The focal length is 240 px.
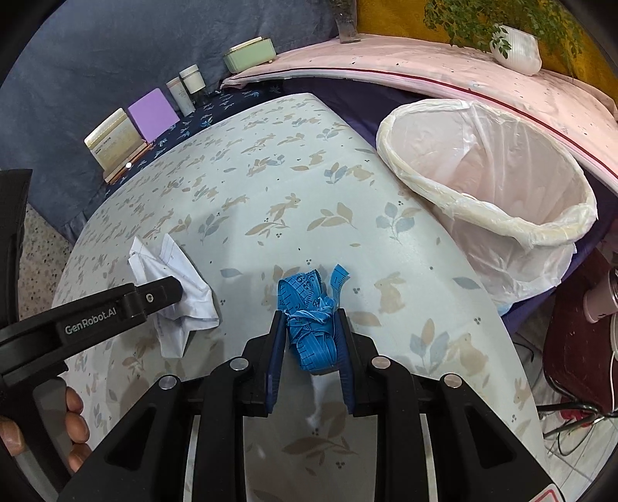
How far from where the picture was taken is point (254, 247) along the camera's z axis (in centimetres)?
17.9

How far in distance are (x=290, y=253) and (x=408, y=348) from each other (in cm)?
9.9

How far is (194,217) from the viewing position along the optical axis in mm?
228

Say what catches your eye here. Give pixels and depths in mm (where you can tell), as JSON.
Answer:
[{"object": "green case", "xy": [251, 53]}, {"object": "bunched blue measuring tape", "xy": [311, 328], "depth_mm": 111}, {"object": "pale plastic bag", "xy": [491, 173], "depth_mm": 274}, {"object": "card box", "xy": [112, 148]}, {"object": "potted plant", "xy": [513, 46]}, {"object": "purple card", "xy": [153, 114], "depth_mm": 689}]

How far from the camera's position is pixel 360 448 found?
87 mm

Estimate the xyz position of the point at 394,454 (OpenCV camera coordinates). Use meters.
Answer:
(0.019, 0.045, 0.039)

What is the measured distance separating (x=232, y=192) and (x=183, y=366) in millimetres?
170

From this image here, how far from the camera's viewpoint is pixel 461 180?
0.32 m

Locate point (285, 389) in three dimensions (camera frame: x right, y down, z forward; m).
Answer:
(-0.014, 0.070, 0.114)

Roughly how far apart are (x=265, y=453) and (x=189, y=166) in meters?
0.38

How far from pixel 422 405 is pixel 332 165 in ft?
0.65

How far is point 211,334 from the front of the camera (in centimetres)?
14.7

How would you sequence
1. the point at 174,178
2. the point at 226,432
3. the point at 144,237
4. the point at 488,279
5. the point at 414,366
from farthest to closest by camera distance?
the point at 174,178 → the point at 144,237 → the point at 488,279 → the point at 414,366 → the point at 226,432

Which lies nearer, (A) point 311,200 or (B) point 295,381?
(B) point 295,381

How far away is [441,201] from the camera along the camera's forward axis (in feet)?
0.45

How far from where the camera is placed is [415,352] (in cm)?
10.7

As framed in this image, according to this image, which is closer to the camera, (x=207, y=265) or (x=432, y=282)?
(x=432, y=282)

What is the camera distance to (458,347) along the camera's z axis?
0.10 meters
